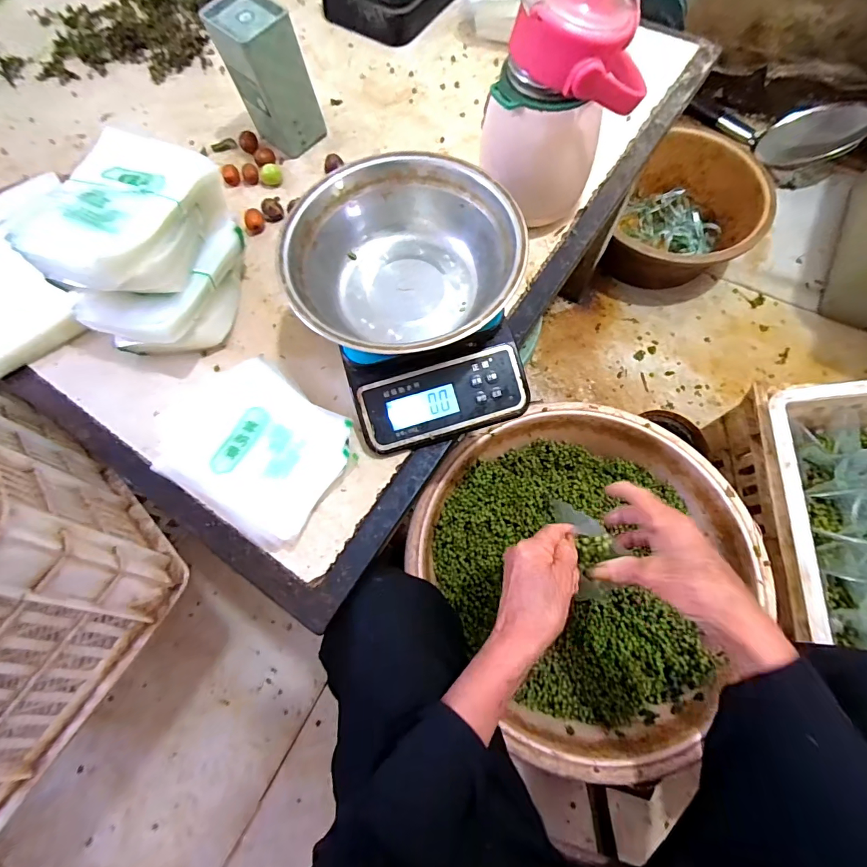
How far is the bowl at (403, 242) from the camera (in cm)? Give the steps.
Edges: (279, 251), (528, 251)
Actual span: about 21.0 cm
Span in pixels = 528 - 279 = 249 px
Focal length: about 420 px
Distance = focal length * actual span / span in pixels = 420 * 21.0 / 249 = 35.4 cm
